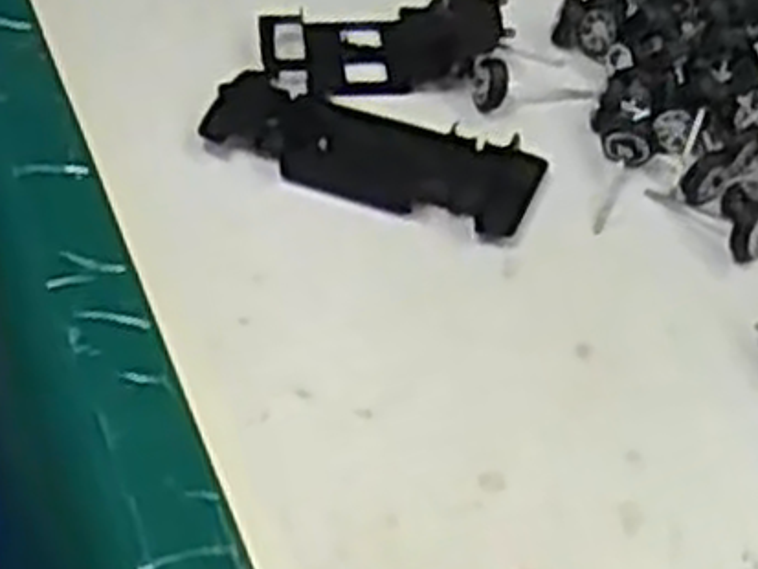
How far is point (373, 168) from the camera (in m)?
0.53
